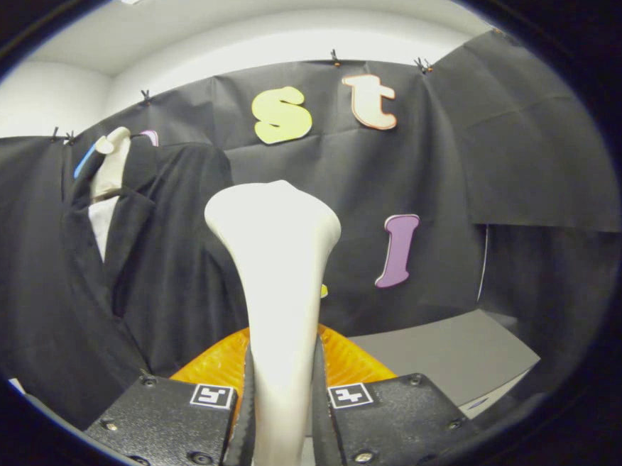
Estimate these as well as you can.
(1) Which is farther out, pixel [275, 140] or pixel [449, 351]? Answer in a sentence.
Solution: That would be pixel [275, 140].
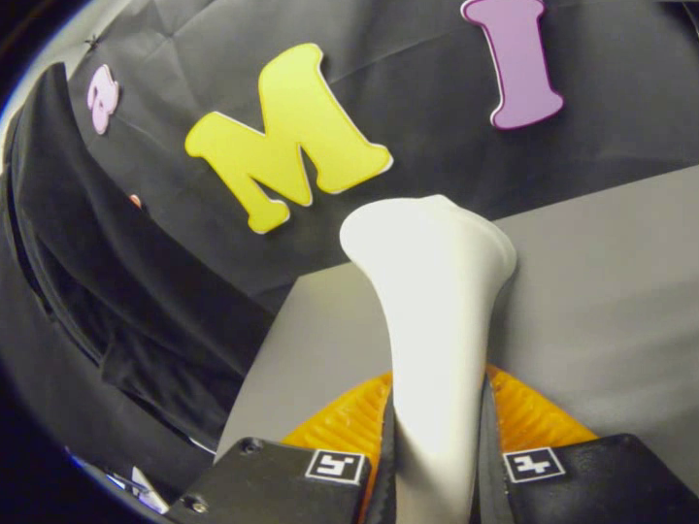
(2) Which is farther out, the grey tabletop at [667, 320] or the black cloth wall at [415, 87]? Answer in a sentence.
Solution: That would be the black cloth wall.
